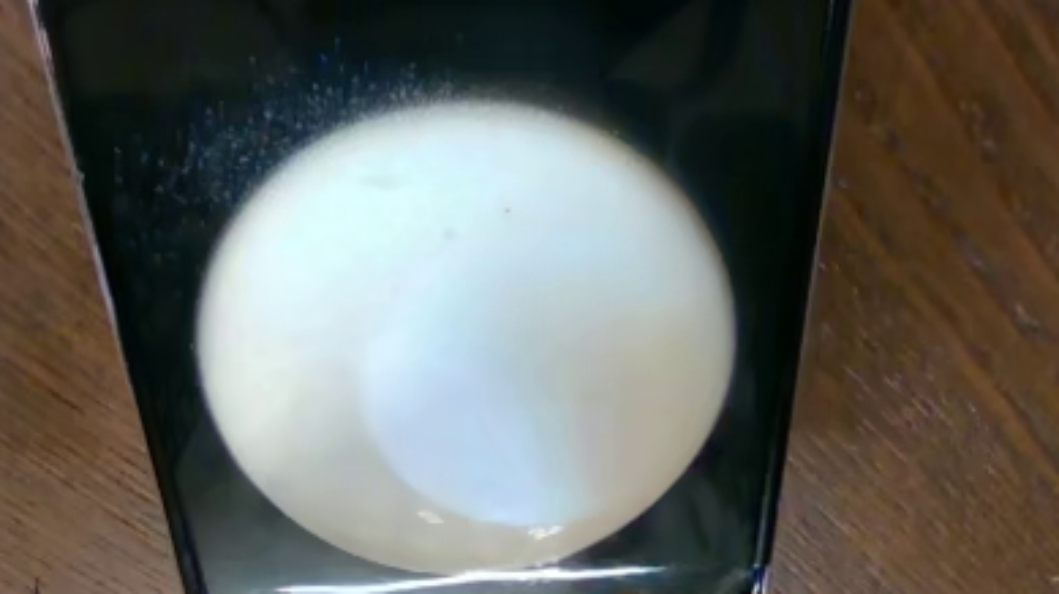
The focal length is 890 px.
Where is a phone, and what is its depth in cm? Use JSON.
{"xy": [292, 12], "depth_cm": 7.8}
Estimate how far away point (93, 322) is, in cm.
10.0
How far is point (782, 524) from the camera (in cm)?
11.7
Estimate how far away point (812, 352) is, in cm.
10.6
